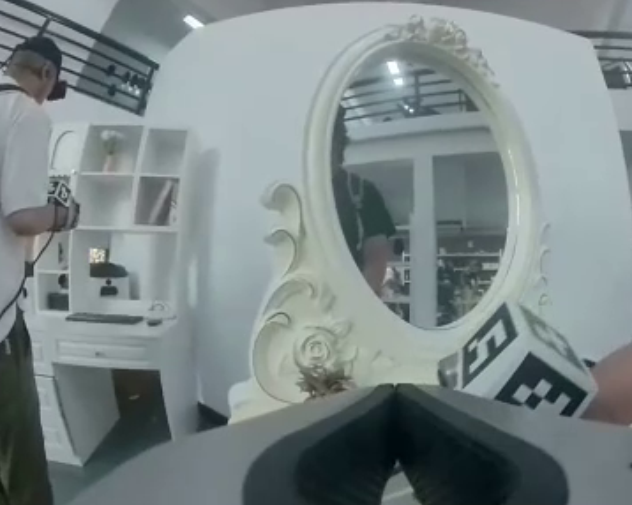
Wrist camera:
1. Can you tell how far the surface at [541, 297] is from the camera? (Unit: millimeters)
Roughly 473 mm
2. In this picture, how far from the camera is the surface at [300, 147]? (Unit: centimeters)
Roughly 37.4 cm
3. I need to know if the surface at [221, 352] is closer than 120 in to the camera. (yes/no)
Yes
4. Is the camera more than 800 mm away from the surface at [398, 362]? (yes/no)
No
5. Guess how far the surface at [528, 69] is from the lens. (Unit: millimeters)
Roughly 668 mm
